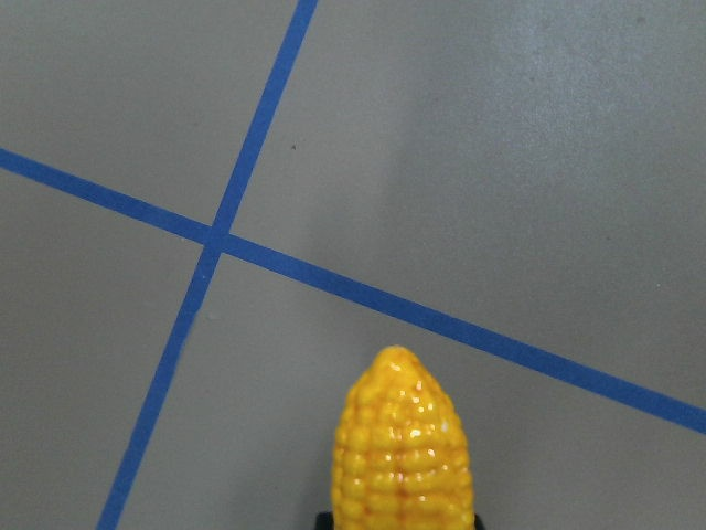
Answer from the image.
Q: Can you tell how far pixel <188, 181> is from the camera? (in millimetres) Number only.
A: 263
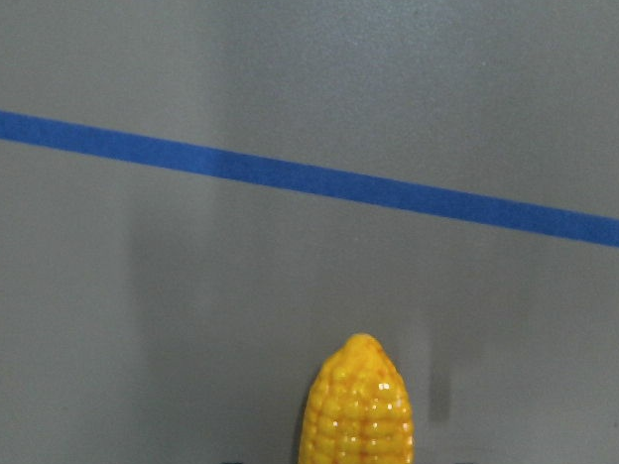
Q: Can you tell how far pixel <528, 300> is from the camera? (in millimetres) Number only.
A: 170
